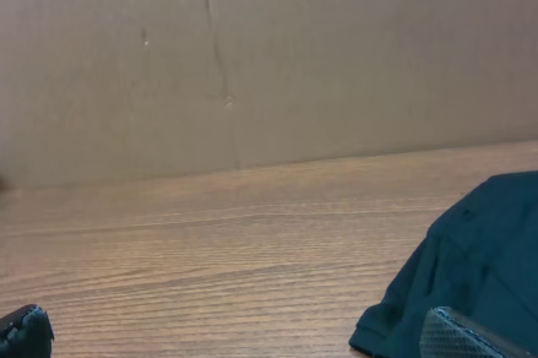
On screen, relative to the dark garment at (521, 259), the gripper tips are lower.
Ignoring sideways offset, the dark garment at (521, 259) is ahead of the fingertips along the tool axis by 19.2 cm.
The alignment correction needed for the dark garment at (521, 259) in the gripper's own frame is 22.8 cm right and 11.6 cm down.
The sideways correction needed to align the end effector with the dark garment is 22.8 cm right.
